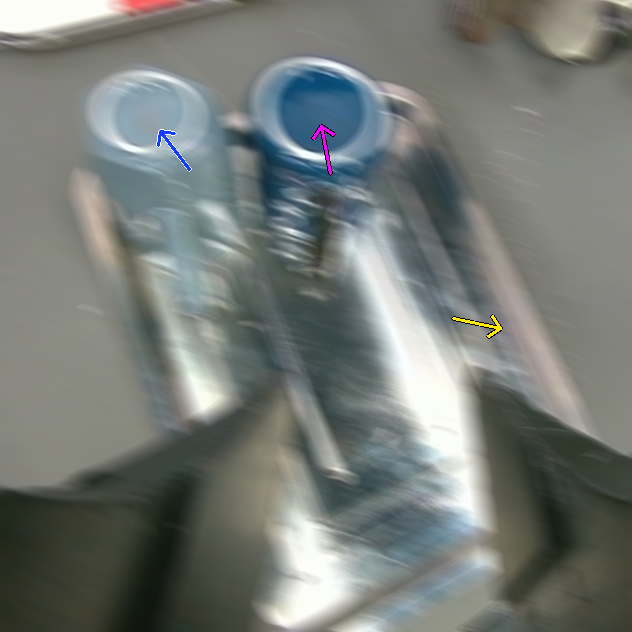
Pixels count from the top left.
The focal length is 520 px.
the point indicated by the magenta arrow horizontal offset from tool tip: 3.4 centimeters to the left
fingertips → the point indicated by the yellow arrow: 24.3 centimeters
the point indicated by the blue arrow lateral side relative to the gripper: Left
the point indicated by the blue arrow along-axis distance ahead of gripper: 14.4 centimeters
